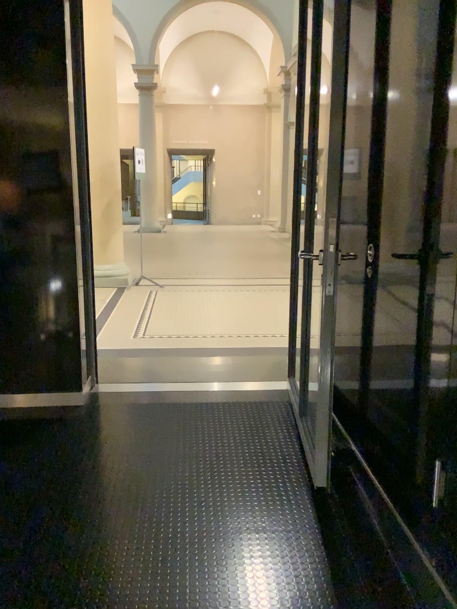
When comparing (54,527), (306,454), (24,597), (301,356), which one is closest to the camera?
(24,597)

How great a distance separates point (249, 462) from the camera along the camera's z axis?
297 cm

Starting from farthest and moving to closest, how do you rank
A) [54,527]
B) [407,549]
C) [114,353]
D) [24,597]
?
[114,353], [54,527], [407,549], [24,597]

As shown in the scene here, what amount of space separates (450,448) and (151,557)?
1.21 m

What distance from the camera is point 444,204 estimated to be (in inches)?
92.8

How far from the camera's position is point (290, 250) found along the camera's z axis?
3103 mm

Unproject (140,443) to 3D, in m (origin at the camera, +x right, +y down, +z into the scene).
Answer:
(-0.48, 0.76, 3.15)

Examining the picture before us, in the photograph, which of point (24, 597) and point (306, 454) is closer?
point (24, 597)

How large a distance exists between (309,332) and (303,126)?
1077 mm

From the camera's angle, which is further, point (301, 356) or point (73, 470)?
point (301, 356)

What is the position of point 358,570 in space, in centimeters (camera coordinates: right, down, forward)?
(49, 101, 220)

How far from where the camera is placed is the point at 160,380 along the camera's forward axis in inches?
160

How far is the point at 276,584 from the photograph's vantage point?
213 cm

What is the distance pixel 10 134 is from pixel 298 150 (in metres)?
1.63

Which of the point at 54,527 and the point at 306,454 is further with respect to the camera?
the point at 306,454

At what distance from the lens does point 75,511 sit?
2.54 m

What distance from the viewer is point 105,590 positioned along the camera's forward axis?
2092 millimetres

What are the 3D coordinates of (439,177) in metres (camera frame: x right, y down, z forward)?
(0.85, -0.51, 2.34)

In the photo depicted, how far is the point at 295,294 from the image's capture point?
3.13 metres

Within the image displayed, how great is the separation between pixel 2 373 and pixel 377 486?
2.35m

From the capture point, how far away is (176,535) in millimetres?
2386

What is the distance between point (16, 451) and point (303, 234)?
1887 mm

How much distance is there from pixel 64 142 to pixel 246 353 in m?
2.19
